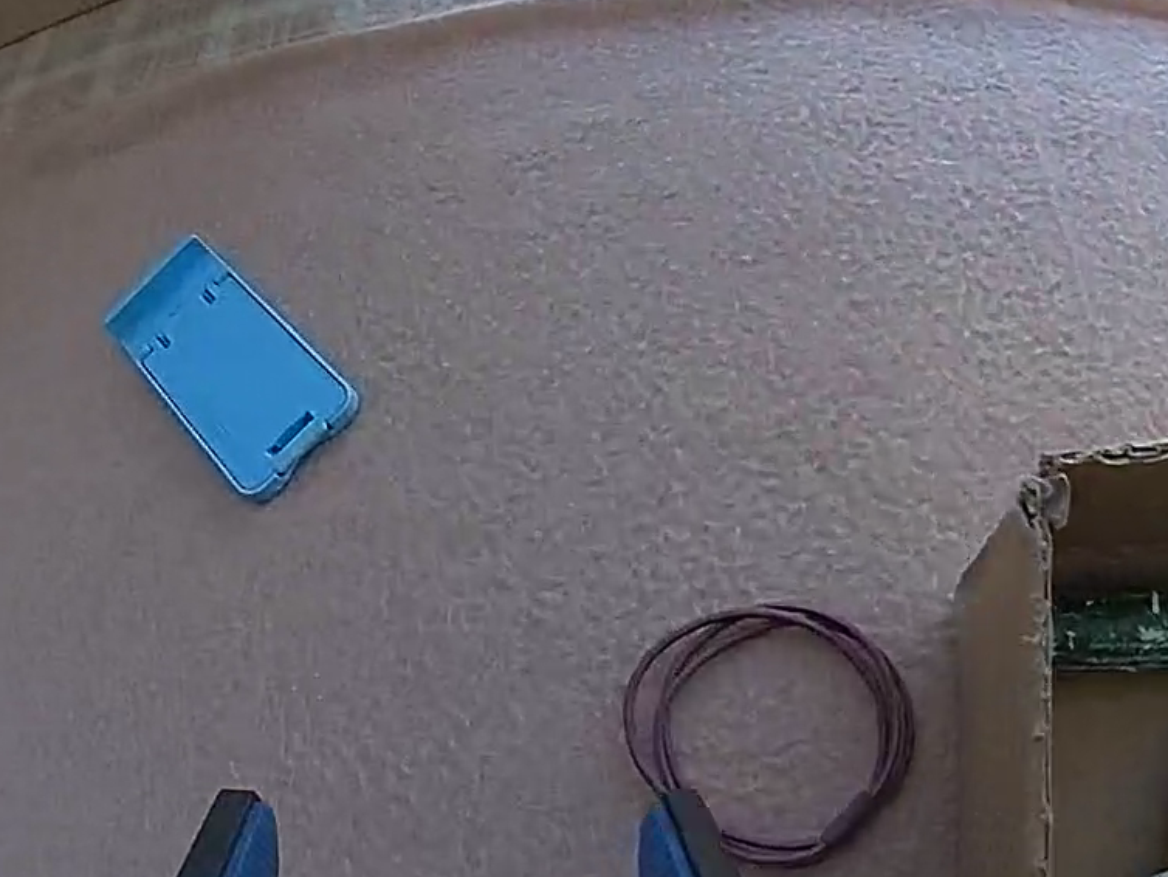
Does moving the stand at 233,389 to the image centre require increasing its x-coordinate?
A. yes
B. no
Answer: A
With columns numbered from the right edge, is the column shift that would bring the cardboard box at 1007,670 to the centre negative or positive?
A. positive
B. negative
Answer: A
